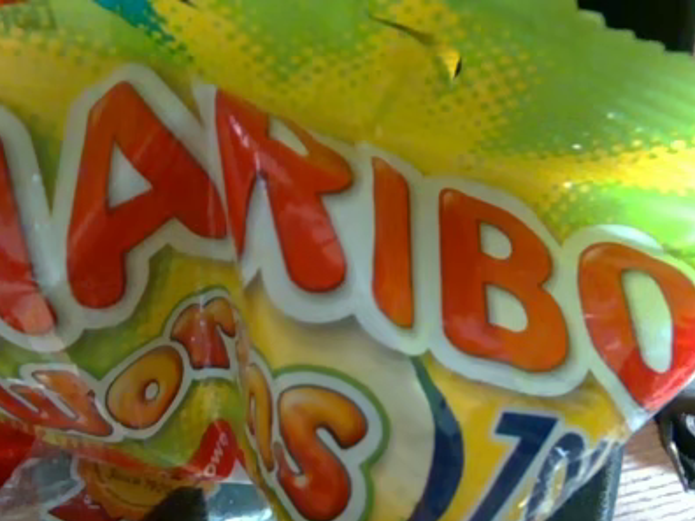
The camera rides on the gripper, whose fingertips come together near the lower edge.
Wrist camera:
Query: What's the offset between my fingertips and the gummy packet at (341, 246), per axis of my own frame? (Unit: metres)
Result: 0.004 metres to the right, 0.052 metres up and 0.013 metres back
